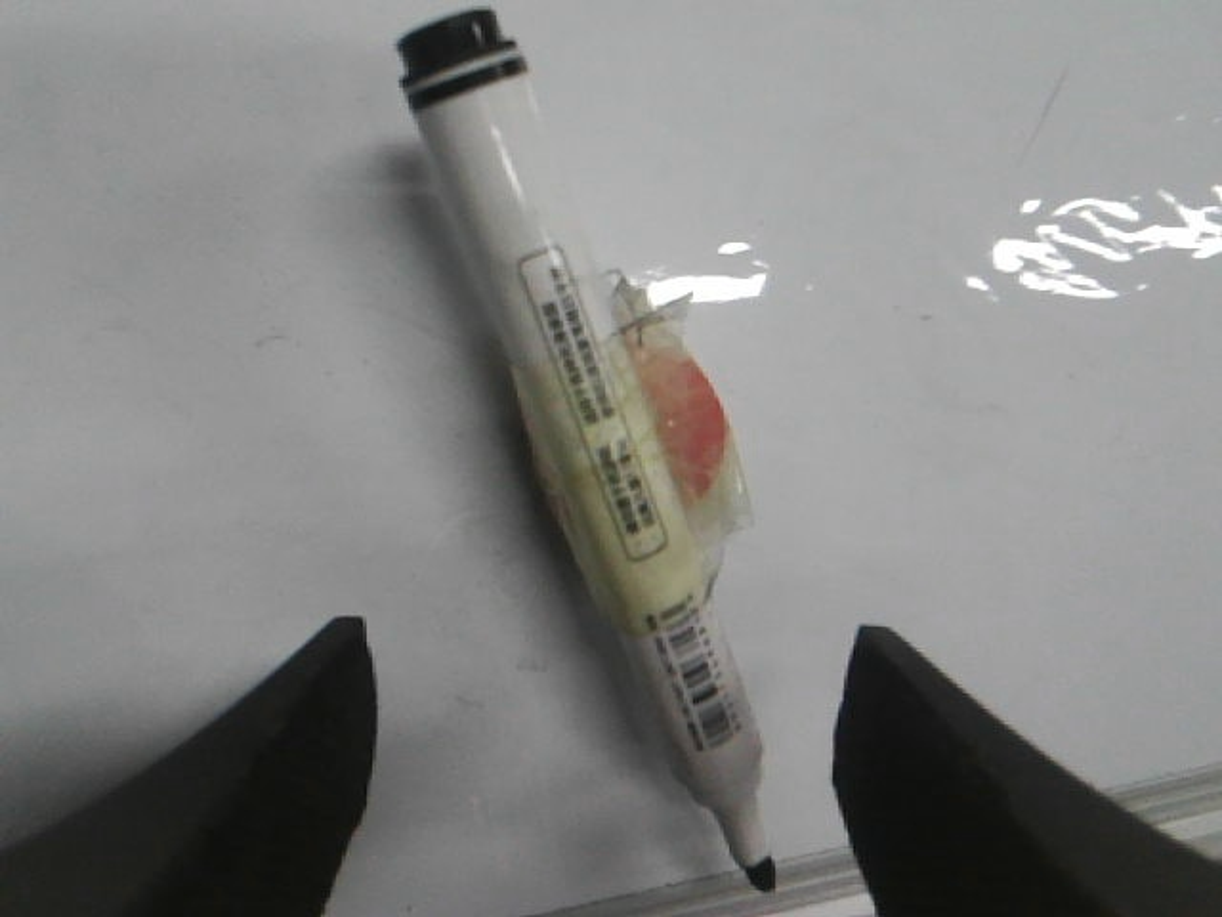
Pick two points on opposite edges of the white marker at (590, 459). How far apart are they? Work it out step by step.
Real size ≈ 1.7 cm
Edge pixels: (543, 476), (657, 436)
Size in the image = √((657 - 543)² + (476 - 436)²) = 121 px
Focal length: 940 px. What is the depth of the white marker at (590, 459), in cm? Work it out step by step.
Depth = focal length · real size / size in the image = 940 · 1.7 / 121 = 13.2 cm
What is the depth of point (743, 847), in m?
0.15
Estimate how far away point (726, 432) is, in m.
0.15
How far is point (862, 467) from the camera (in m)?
0.16
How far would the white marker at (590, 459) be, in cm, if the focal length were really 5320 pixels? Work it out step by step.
Depth = focal length · real size / size in the image = 5320 · 1.7 / 121 = 74.7 cm
